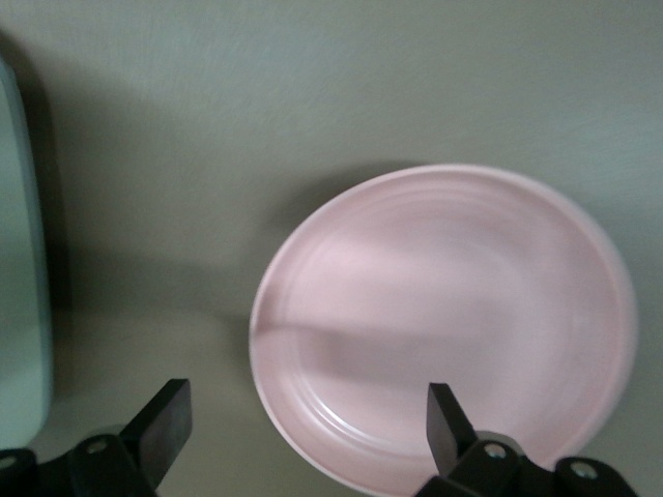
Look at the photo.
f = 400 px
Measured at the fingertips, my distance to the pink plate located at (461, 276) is 4.5 inches.
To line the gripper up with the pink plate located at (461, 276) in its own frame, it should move 3.2 inches to the right and 1.7 inches up.
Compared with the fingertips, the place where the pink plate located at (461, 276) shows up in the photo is higher.
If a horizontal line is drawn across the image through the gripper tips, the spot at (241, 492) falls below it.
